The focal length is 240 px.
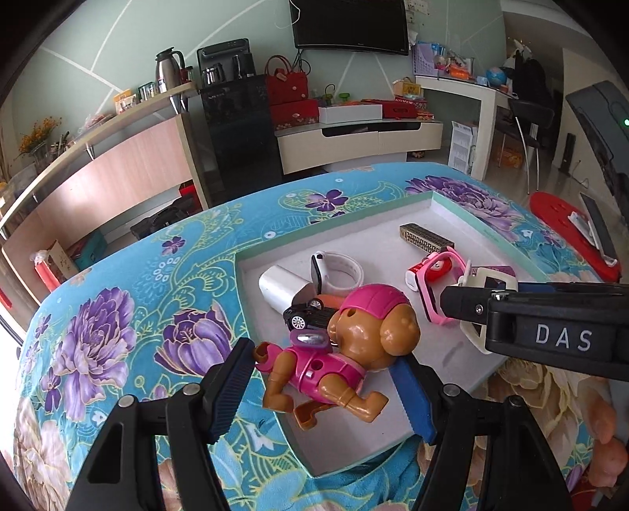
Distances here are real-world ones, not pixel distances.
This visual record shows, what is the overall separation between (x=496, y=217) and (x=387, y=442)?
0.362 metres

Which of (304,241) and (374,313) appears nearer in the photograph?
(374,313)

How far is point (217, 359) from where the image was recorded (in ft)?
0.653

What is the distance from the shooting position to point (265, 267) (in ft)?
0.898

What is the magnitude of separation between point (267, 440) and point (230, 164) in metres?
1.238

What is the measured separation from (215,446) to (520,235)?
17.78 inches

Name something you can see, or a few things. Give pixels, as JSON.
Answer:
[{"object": "long wooden counter", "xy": [117, 173]}, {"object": "dark television", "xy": [349, 23]}, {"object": "pale green wall", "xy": [117, 59]}, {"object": "steel flask", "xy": [167, 70]}]

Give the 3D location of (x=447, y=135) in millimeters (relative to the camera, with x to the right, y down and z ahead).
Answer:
(1117, -1234, 1617)

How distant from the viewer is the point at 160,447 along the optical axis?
5.21 inches

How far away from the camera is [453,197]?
1.142 ft

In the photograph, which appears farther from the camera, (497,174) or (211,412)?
(497,174)

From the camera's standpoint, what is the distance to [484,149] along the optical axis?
1250 millimetres

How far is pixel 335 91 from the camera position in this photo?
133.0cm

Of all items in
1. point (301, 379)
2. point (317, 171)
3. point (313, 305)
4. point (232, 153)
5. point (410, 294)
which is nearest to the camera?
point (301, 379)

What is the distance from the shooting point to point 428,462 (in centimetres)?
11.9

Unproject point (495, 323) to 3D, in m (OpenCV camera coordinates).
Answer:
(0.061, 0.016, 0.067)

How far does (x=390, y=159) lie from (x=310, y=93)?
0.732 meters

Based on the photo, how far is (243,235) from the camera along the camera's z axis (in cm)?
31.8
